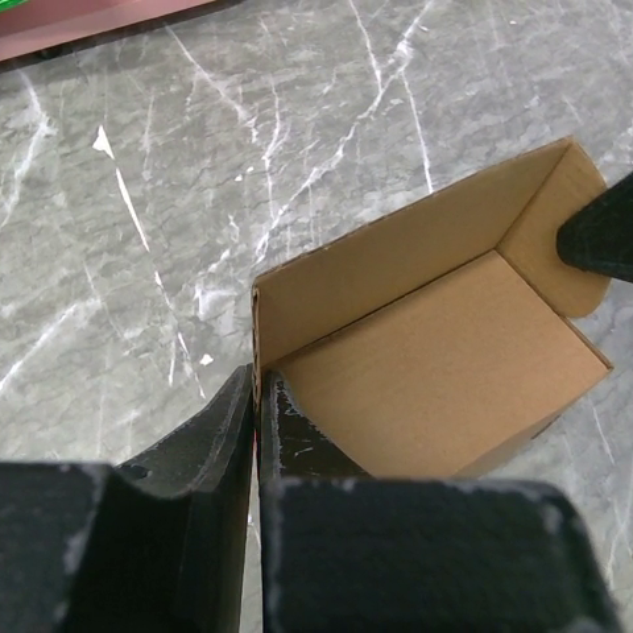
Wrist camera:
jaw tips to the cardboard @ [420, 335] forward along the approach axis	3 centimeters
the cardboard @ [420, 335] offset from gripper (L/R)	right 5 centimeters
